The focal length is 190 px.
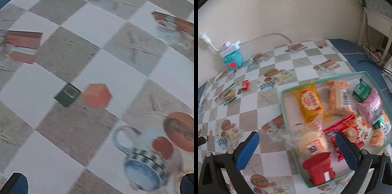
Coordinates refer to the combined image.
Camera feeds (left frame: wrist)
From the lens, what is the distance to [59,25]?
24.8cm

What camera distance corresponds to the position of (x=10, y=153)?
0.186m

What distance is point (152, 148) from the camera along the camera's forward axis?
7.52 inches

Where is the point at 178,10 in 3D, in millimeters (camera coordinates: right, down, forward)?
(127, -142, 269)

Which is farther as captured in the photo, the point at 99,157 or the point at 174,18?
the point at 174,18

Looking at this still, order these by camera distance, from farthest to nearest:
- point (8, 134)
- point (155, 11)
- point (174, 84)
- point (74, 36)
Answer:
point (155, 11), point (74, 36), point (174, 84), point (8, 134)

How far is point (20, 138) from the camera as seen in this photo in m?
0.192

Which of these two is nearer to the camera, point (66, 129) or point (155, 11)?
point (66, 129)

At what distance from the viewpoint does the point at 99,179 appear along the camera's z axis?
0.588 ft

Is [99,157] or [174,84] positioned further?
[174,84]

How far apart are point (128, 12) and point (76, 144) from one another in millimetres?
196

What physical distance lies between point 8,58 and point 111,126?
155mm

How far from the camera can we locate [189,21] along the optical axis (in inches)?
10.28

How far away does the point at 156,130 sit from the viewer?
0.198 metres

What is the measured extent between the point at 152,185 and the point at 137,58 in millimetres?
147

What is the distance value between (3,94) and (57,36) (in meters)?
0.099

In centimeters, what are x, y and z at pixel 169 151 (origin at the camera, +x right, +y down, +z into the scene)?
(7.8, 5.6, 19.0)

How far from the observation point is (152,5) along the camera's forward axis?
0.883ft

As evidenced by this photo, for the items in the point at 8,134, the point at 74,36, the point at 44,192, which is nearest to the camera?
the point at 44,192

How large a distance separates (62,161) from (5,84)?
0.115 meters

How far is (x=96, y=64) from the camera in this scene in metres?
0.226

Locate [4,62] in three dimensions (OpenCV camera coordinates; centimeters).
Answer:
(-11.8, -4.7, 22.6)

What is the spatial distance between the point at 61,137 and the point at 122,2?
0.213m
